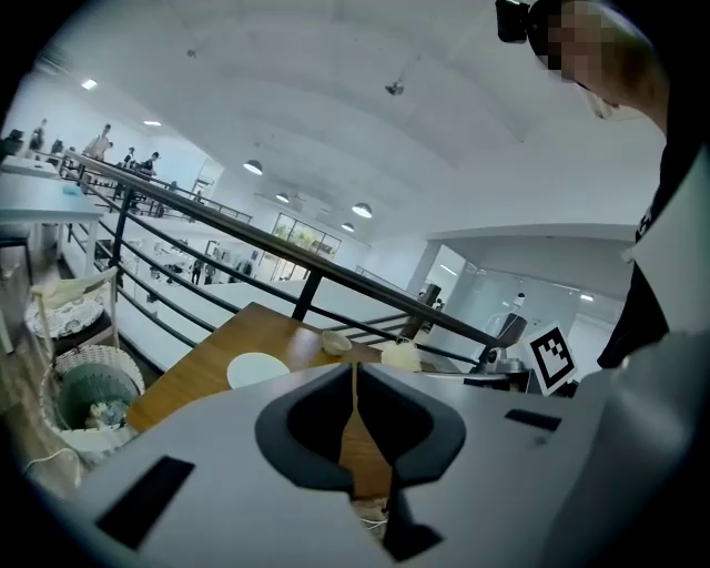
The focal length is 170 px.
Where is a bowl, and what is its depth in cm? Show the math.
Location: (336, 344)
Edges: (322, 343), (351, 343)
Size in the image = 351 - 322 = 29 px
Physical size ≈ 11.2 cm
Depth = focal length × physical size / size in the image = 170 × 11.2 / 29 = 65.7 cm
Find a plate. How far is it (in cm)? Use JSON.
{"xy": [250, 367], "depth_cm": 35.2}
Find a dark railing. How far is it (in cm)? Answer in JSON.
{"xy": [318, 269], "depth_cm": 74.1}
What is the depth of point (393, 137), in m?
2.607
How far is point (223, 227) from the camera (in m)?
0.638
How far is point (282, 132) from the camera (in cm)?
316.0
